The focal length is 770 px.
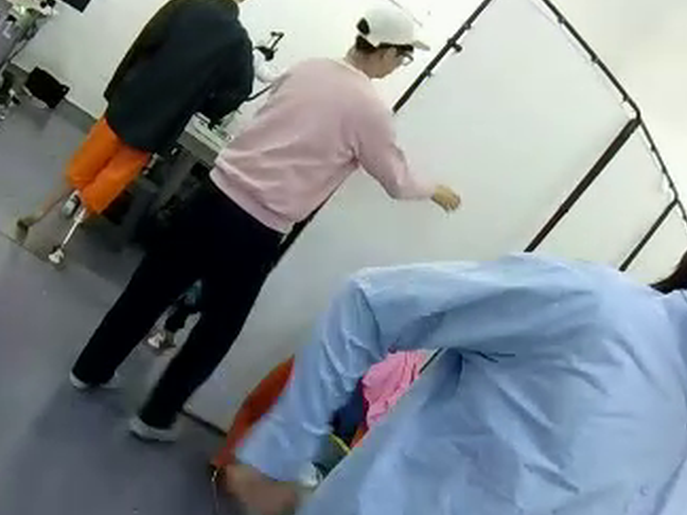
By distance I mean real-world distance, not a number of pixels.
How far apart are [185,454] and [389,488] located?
2.184 meters

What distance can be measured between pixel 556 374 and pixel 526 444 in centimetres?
8.3

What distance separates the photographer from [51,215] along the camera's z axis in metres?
3.788

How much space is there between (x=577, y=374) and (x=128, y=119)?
2972 mm

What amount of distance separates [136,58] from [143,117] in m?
0.296

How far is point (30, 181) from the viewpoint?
4316mm

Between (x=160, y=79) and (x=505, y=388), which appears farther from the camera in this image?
(x=160, y=79)

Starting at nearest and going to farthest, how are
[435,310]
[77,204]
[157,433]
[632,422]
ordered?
1. [632,422]
2. [435,310]
3. [157,433]
4. [77,204]

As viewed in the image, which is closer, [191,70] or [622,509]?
[622,509]

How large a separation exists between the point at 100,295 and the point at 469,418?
3.102m

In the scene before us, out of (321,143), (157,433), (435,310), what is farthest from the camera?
(157,433)

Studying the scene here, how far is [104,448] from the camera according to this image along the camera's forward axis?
8.405 ft

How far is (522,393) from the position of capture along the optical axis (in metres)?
0.829

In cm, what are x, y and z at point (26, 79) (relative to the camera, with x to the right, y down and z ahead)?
(-252.7, -151.0, 578.6)

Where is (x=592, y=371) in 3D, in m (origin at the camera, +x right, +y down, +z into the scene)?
(0.273, 0.118, 0.802)

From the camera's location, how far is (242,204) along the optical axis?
249.8 cm

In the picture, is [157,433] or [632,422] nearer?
[632,422]

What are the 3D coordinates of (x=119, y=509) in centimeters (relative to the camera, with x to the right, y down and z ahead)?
(-72.0, 81.2, 231.6)

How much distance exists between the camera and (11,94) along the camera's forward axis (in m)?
5.318

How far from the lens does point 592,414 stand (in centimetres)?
79.5

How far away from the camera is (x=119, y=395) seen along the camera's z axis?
2.962 metres

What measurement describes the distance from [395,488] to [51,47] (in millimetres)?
5811

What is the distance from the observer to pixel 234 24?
332.9 centimetres
